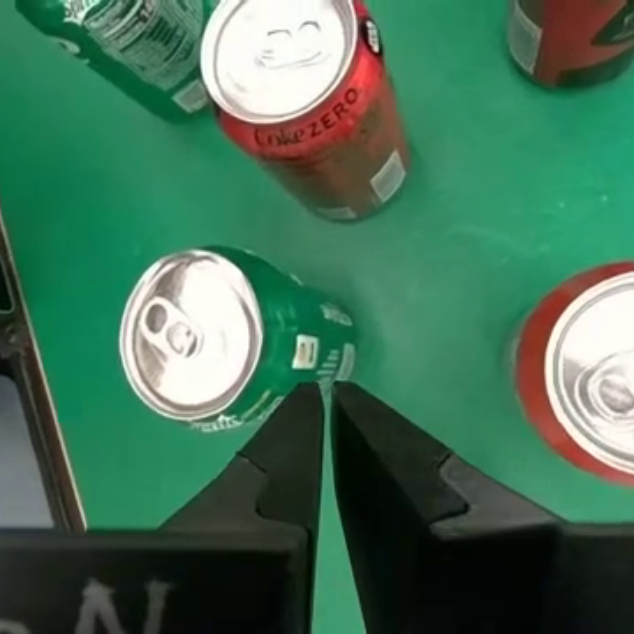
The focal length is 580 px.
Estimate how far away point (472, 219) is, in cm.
28.3
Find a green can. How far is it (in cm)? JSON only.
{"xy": [235, 333], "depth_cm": 18.5}
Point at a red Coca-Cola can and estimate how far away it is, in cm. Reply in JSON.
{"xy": [293, 64], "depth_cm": 18.7}
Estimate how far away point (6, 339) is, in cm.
36.4
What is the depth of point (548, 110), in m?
0.275
